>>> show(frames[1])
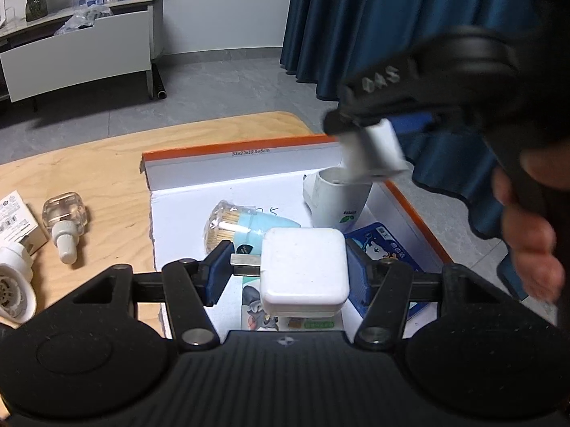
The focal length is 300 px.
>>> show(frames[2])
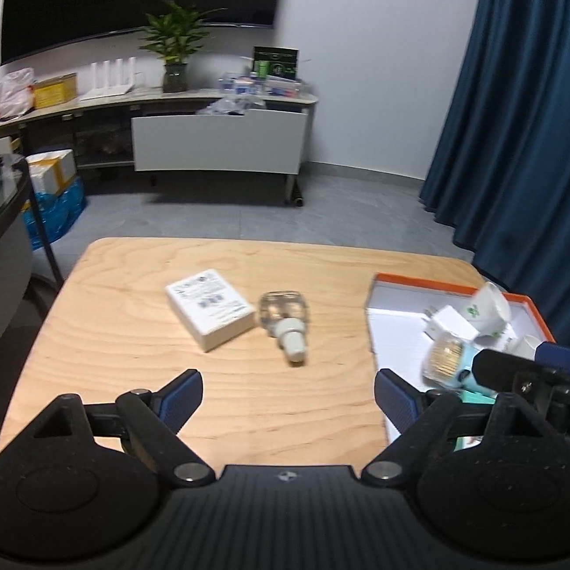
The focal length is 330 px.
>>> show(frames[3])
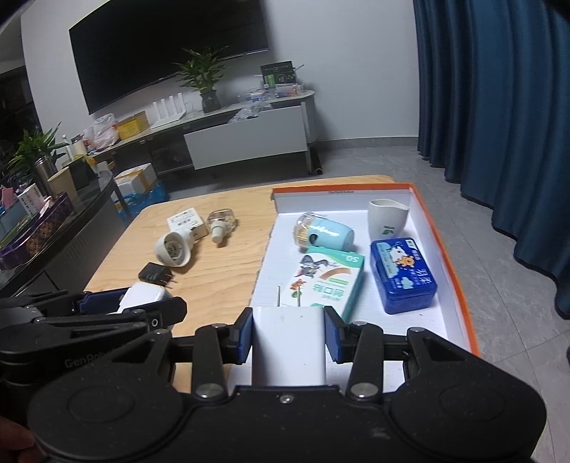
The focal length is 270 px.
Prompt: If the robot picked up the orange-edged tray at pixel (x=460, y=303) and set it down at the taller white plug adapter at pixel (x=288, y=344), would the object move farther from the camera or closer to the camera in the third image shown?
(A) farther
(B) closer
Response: (B)

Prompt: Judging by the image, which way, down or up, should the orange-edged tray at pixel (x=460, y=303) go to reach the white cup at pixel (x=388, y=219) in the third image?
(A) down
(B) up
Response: (B)

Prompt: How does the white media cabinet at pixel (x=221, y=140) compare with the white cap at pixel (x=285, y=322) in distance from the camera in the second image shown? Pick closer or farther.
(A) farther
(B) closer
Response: (A)

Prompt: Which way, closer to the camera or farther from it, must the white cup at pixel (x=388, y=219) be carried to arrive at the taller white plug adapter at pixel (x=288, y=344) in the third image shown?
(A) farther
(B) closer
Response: (B)

